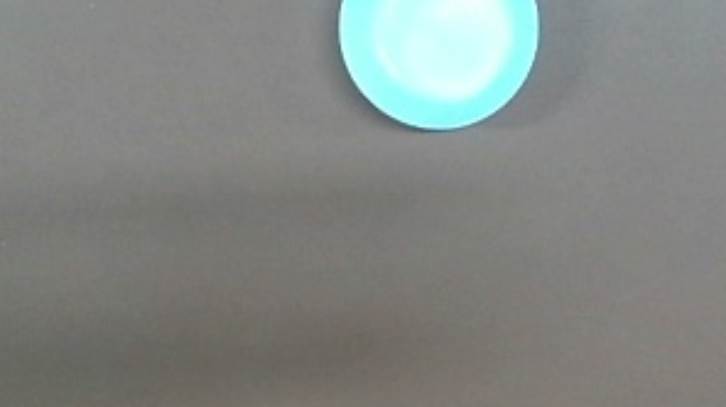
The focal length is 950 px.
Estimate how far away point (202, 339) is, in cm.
67.1
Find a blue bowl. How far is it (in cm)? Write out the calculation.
Location: (437, 33)
Opposite edges: (339, 28), (540, 28)
Span in pixels = 540 - 339 = 201 px
Actual span ≈ 12.5 cm
Distance = focal length · actual span / span in pixels = 950 · 12.5 / 201 = 59.1 cm
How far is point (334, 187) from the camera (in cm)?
63.9
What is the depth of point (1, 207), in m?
0.66
